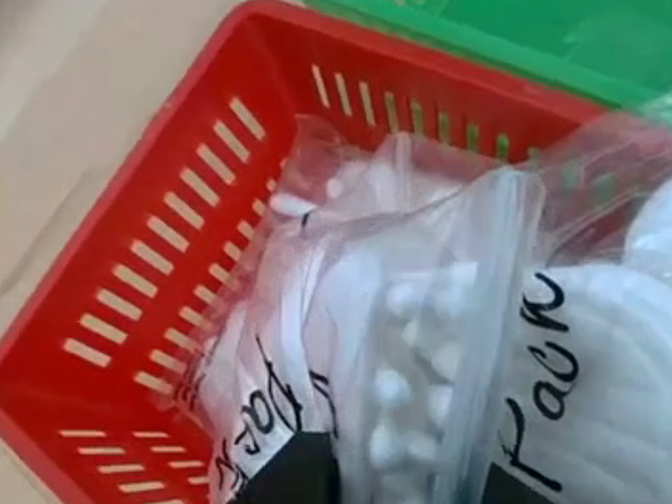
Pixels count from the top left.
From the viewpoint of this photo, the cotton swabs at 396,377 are 8.4 centimetres away.
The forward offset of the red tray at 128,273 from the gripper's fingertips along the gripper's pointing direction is 4.8 centimetres.
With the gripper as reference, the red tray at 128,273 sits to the left.
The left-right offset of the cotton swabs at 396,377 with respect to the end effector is 0.1 centimetres right.
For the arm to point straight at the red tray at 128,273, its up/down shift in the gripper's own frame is 1.9 centimetres up.
